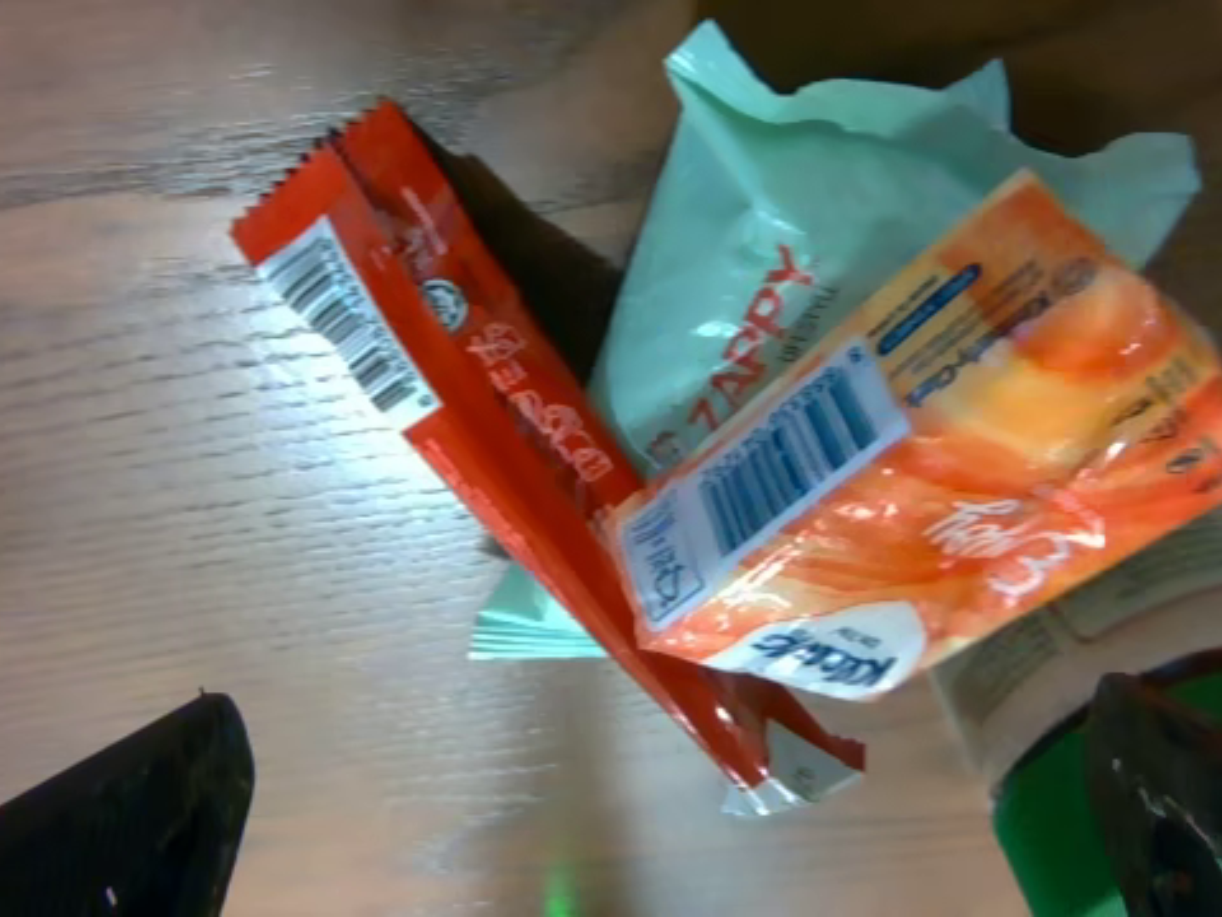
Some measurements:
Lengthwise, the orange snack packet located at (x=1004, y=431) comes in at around 7 centimetres.
